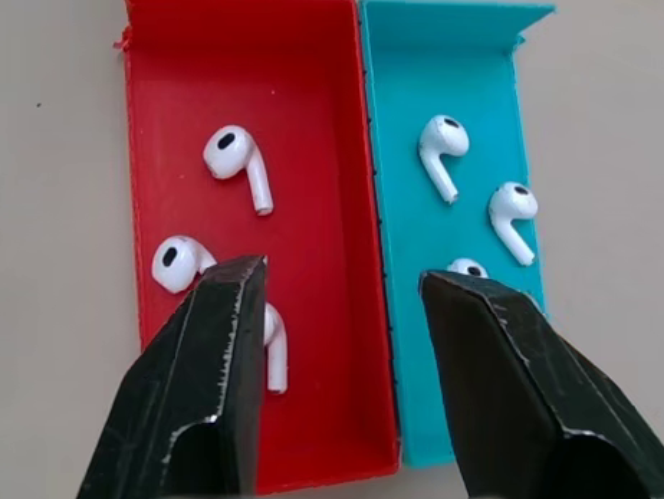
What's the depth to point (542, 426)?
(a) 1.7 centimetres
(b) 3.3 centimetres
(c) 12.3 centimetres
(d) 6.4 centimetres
(d) 6.4 centimetres
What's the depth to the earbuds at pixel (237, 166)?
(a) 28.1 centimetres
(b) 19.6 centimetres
(b) 19.6 centimetres
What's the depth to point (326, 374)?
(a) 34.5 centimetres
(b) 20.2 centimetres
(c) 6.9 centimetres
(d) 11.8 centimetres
(b) 20.2 centimetres
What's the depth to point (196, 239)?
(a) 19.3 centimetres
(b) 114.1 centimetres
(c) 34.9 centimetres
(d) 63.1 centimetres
(a) 19.3 centimetres
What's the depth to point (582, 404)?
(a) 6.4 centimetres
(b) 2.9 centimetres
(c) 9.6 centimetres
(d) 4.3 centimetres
(a) 6.4 centimetres
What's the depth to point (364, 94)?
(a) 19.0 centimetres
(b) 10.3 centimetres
(a) 19.0 centimetres
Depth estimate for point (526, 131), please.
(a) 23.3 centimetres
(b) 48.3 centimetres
(a) 23.3 centimetres
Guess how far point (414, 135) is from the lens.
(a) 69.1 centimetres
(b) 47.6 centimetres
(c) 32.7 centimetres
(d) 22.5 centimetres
(d) 22.5 centimetres
